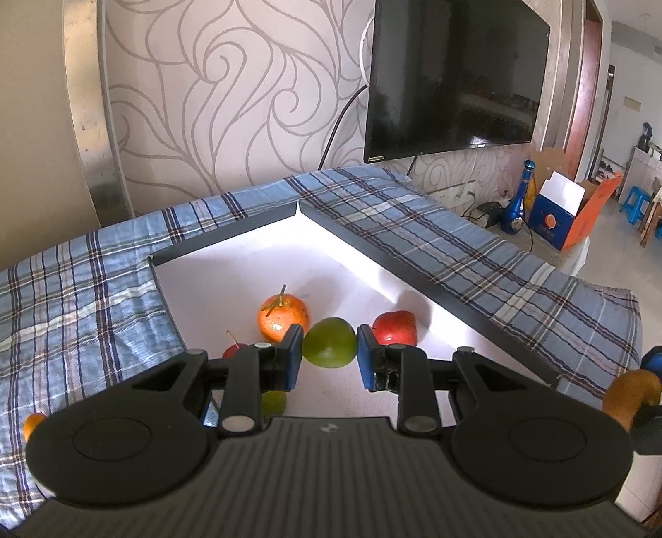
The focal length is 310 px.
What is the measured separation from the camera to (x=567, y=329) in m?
0.231

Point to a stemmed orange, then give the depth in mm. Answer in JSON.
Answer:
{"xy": [283, 315], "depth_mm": 211}

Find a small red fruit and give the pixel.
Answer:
(234,350)

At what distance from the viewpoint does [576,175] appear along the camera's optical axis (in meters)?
2.063

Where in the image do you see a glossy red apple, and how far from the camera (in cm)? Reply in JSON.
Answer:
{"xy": [395, 328], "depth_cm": 20.4}

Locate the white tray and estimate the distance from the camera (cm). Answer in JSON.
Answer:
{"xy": [231, 286], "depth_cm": 27.1}

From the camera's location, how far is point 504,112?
0.800 meters

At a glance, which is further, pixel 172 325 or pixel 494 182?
pixel 494 182

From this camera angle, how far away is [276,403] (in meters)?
0.169

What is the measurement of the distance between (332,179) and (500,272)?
0.275 metres

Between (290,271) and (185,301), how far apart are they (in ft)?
0.337

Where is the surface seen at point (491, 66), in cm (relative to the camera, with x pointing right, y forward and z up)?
(45.0, 65.2, 54.0)

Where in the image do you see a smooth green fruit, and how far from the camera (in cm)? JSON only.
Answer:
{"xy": [329, 342], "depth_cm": 14.0}

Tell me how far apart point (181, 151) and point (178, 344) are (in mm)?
371

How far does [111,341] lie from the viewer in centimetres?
21.5

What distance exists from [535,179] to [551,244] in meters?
0.288

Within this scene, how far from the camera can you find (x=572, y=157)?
172.2cm

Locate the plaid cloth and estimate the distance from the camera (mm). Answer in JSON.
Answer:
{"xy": [82, 298], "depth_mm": 247}

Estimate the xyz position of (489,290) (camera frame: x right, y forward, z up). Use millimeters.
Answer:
(162, 285, -31)

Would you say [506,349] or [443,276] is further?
[443,276]

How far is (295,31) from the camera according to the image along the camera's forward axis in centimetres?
44.3

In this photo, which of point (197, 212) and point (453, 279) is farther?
point (197, 212)

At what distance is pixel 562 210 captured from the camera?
98.6 centimetres
